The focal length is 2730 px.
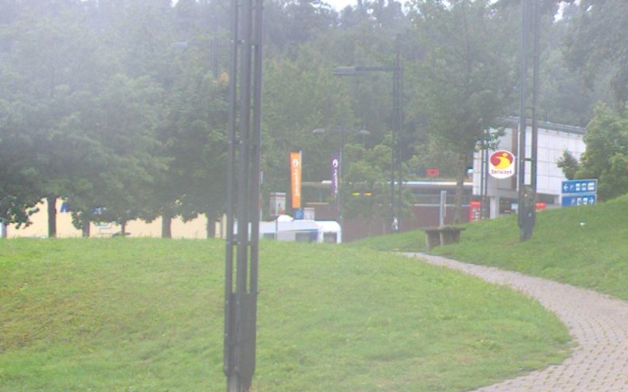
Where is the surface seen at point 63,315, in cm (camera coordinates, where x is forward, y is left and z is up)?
(2860, 261, -123)

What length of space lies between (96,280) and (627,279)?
9.39 m

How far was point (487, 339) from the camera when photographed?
25.4 metres

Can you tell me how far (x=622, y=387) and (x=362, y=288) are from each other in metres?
5.88

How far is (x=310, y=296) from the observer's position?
27678 millimetres

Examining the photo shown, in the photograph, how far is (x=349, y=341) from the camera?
2563 cm

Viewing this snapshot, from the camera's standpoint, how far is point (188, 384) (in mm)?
24459

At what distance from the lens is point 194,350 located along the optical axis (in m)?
26.4

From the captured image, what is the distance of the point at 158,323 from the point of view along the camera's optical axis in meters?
27.6

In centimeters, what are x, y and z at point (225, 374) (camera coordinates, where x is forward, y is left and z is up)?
(2505, 81, -162)

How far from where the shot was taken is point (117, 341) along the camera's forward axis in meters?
27.4

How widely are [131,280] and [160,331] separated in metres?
1.95

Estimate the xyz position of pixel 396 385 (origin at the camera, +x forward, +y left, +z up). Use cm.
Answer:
(2337, -70, -161)

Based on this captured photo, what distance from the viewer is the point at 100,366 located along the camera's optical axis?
26027mm

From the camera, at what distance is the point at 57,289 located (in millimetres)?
29610

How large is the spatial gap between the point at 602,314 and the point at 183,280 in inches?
187
